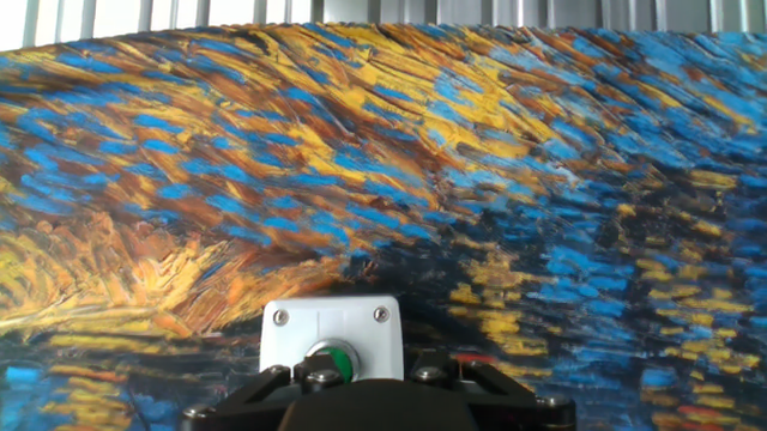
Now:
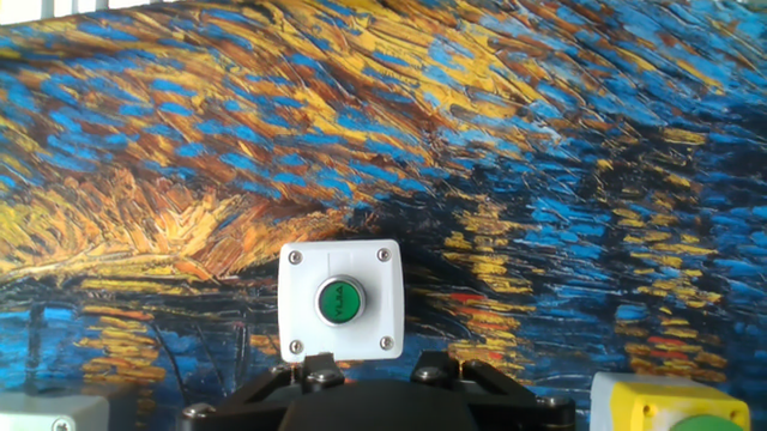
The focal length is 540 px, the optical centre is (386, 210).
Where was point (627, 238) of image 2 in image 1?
[652, 293]
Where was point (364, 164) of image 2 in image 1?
[363, 208]
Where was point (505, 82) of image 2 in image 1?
[516, 118]
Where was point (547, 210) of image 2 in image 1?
[563, 260]
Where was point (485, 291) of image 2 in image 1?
[496, 353]
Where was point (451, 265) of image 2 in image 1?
[457, 322]
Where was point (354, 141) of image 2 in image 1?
[352, 182]
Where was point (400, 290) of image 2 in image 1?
[399, 354]
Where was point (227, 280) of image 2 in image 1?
[208, 338]
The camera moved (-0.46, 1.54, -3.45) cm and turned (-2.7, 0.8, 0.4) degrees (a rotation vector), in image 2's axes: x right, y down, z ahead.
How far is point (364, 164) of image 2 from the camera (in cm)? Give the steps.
In image 1: (363, 208)
Lens distortion: small
Without the rotation = (363, 208) rotated by (2.7, -0.8, -0.4) degrees = (355, 183)
Disparity in y = 183 - 164 = 19 px
Pixels from centre = 183 - 210 = -27 px
Depth = (focal length * move down - pixels from centre * move ahead) / disparity = (540 * 1.54 - (-27) * (-3.45)) / 19 = (831.6 - 93.15) / 19 = 738.45 / 19 = 38.9 cm
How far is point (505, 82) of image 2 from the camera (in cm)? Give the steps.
In image 1: (516, 118)
Lens distortion: small
Without the rotation = (516, 118) rotated by (2.7, -0.8, -0.4) degrees = (508, 91)
Disparity in y = 91 - 82 = 9 px, too small to triangulate
Depth by eye ≈ 40.4 cm
